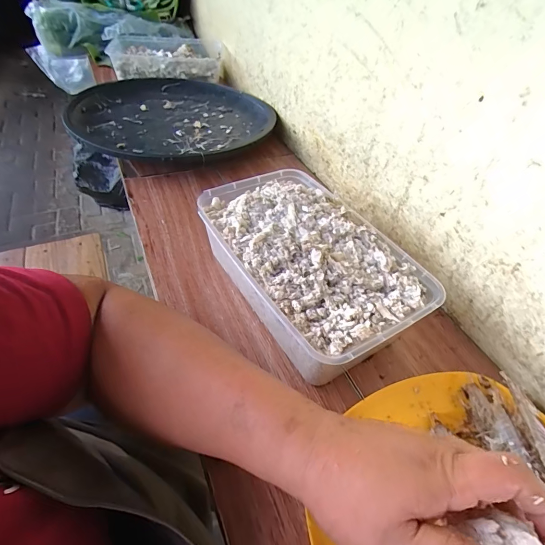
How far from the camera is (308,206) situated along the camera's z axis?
0.38 m

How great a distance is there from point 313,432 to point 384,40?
424 mm

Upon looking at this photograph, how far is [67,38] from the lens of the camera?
90.2 cm

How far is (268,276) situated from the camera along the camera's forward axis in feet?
1.09

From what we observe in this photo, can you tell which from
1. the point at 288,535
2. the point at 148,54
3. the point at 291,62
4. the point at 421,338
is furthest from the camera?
the point at 148,54

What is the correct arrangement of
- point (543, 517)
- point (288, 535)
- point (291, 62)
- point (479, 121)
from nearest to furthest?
point (543, 517) → point (288, 535) → point (479, 121) → point (291, 62)

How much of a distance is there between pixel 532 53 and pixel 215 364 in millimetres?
345

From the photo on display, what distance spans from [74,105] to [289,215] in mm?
543

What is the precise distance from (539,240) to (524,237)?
14 mm

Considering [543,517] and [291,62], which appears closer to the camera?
[543,517]

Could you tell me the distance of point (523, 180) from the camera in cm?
30.5

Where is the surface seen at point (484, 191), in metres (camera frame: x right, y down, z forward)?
(0.206, -0.079, 0.340)

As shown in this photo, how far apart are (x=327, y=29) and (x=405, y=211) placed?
282 millimetres

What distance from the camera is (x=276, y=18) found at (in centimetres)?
60.1

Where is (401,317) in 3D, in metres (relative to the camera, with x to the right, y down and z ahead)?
(0.114, 0.039, 0.311)

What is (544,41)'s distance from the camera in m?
0.27

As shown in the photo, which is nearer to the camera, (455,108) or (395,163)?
(455,108)

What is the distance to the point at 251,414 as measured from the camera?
232 millimetres

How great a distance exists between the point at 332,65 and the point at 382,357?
1.343 feet

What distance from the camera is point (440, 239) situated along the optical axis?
1.328 ft

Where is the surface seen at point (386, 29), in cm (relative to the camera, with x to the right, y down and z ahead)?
(13.0, -27.8, 39.5)

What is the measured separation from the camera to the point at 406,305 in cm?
32.4

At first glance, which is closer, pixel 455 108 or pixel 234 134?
pixel 455 108
